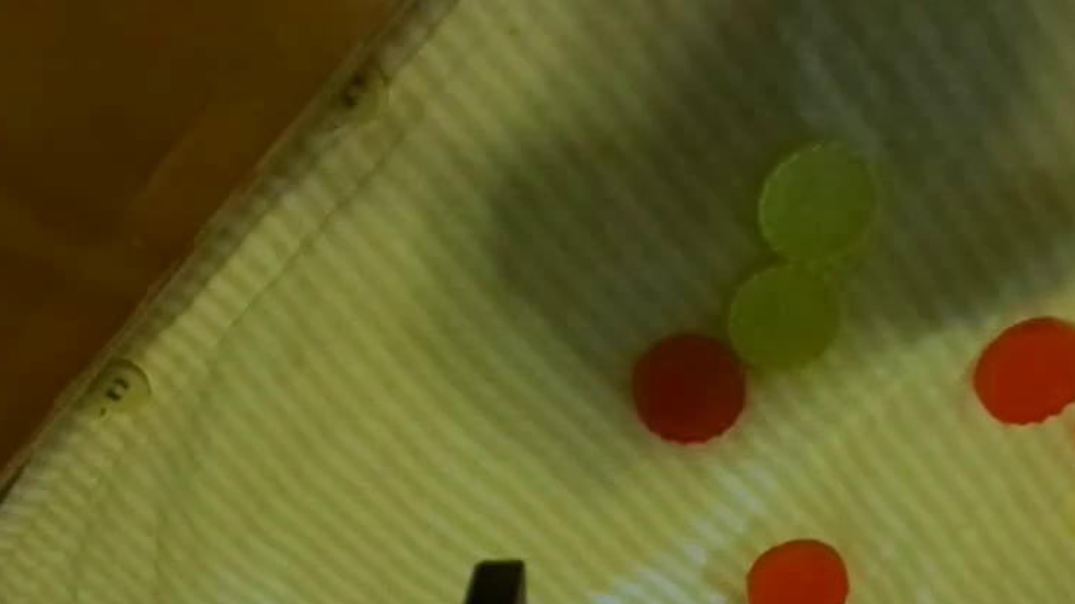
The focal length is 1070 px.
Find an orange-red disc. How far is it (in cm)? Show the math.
Location: (798, 574)
Endpoints: (747, 585), (848, 585)
Size in the image = 848 − 747 = 101 px
Physical size ≈ 3.2 cm
Depth = focal length × physical size ÷ size in the image = 1070 × 3.2 ÷ 101 = 33.9 cm
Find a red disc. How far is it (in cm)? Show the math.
Location: (689, 372)
Endpoints: (634, 395), (744, 381)
Size in the image = √((744 − 634)² + (395 − 381)²) = 111 px
Physical size ≈ 3.1 cm
Depth = focal length × physical size ÷ size in the image = 1070 × 3.1 ÷ 111 = 29.9 cm
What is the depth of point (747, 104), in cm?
26.3
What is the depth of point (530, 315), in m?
0.292
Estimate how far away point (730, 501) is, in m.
0.322
